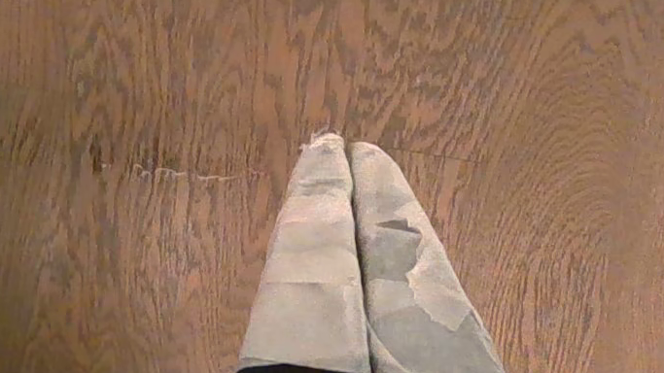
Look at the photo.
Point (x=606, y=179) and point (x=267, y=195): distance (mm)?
317
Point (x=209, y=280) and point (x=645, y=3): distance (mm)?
478
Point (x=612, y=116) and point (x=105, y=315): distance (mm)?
505
